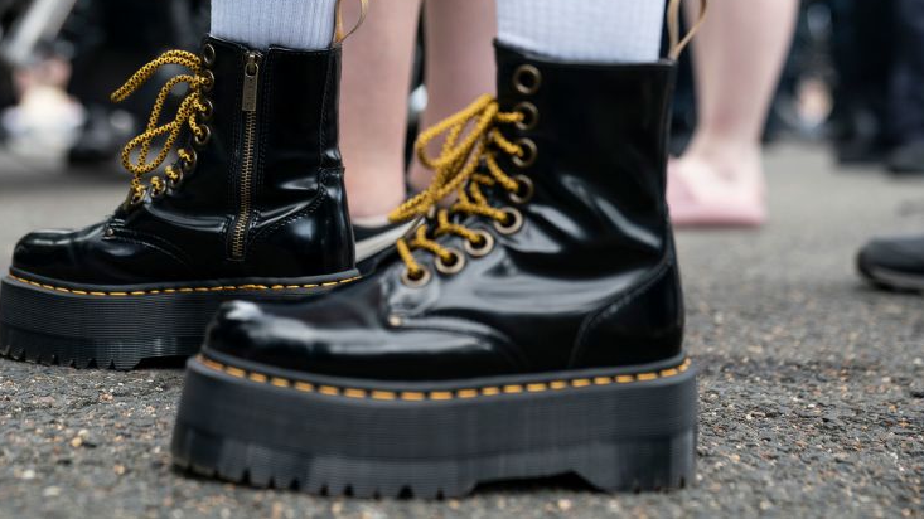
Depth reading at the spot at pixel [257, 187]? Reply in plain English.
Around 42.0 inches.
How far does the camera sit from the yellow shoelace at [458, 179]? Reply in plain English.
The yellow shoelace at [458, 179] sits about 37.8 inches away.
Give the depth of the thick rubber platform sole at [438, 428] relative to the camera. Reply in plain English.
I'd say 34.8 inches.
